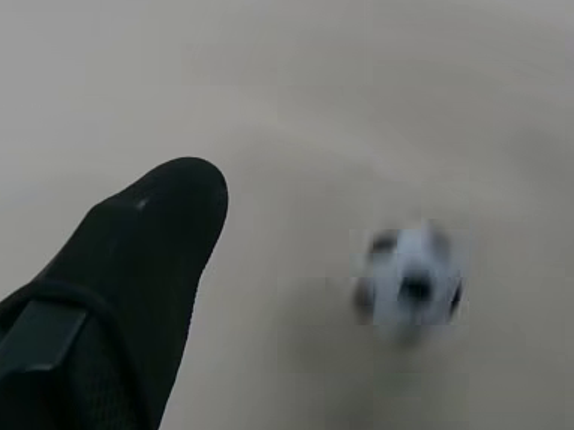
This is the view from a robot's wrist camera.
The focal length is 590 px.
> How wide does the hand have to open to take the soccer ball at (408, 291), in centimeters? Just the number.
2.1
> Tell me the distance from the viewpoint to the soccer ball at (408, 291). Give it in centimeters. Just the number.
11.7
